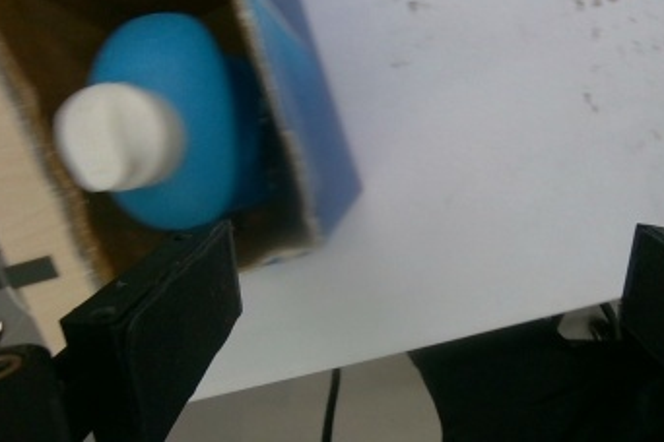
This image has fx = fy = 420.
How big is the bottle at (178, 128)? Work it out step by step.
Actual size ≈ 7.0 cm
Endpoints: (124, 208), (227, 58)
Size in pixels = √((227 - 124)² + (208 - 58)²) = 182 px
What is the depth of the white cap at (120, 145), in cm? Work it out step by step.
Actual size ≈ 3.1 cm
Endpoints: (116, 84), (123, 189)
Size in pixels = √((123 - 116)² + (189 - 84)²) = 105 px
Depth = focal length · actual size / size in pixels = 420 · 3.1 / 105 = 12.4 cm
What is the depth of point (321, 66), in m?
0.309
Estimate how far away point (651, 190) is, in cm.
32.4
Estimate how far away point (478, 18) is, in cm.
30.1
